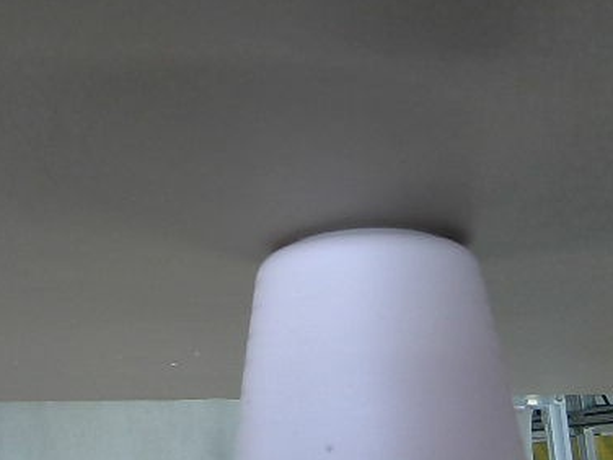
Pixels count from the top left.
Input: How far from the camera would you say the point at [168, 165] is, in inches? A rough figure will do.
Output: 5 in
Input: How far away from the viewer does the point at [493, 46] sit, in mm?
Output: 101 mm
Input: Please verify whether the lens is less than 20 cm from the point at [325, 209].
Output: Yes
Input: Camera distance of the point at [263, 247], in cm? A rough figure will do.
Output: 19 cm
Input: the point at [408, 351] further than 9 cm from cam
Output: Yes
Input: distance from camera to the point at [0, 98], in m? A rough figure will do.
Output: 0.11 m
